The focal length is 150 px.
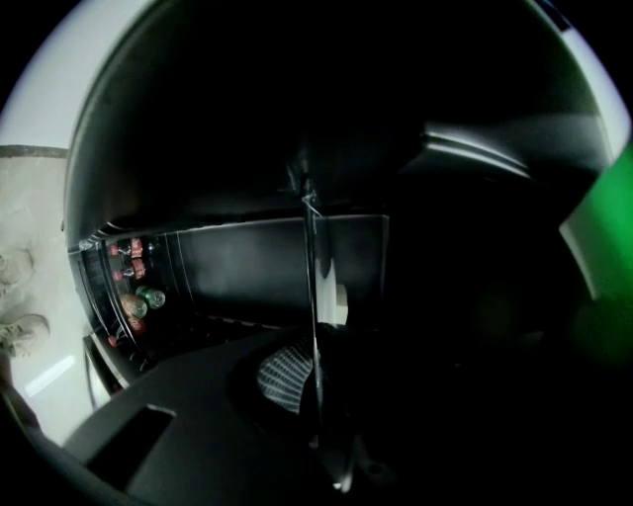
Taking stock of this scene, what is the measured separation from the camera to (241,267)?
331 millimetres

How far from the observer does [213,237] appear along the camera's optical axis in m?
0.325

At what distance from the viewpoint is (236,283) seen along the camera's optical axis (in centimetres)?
34.4

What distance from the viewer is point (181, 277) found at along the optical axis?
35.6 cm

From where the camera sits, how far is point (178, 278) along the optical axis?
0.348 meters

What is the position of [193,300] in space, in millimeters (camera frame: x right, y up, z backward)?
(-389, -153, -380)

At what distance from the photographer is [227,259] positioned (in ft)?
1.088

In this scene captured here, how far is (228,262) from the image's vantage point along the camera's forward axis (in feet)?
1.094

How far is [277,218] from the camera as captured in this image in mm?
298

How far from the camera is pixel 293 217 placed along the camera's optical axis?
0.298 meters
